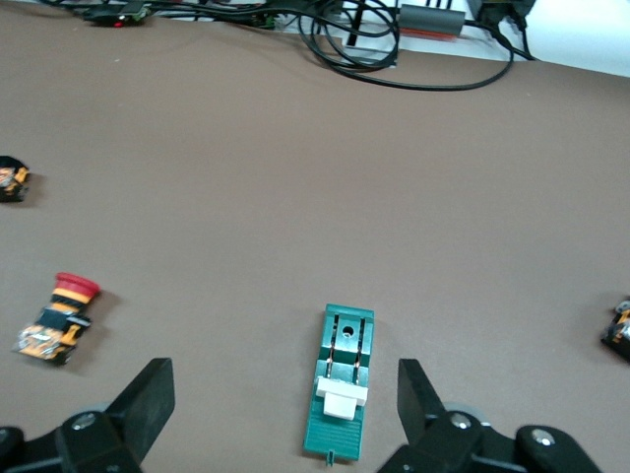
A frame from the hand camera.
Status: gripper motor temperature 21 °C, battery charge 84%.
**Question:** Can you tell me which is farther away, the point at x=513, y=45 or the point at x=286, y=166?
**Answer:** The point at x=513, y=45

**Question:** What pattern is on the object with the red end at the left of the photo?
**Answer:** Black and yellow-orange stripes

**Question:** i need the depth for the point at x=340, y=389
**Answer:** Approx. 0.280m

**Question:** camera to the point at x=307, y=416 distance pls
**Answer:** Approx. 0.318m

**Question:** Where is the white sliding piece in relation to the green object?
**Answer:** The white piece is on the green object.

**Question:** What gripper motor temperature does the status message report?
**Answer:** 21 °C

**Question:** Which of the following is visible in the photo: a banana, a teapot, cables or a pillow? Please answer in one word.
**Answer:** Cables

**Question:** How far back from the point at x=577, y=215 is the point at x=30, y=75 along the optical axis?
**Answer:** Approx. 0.103m

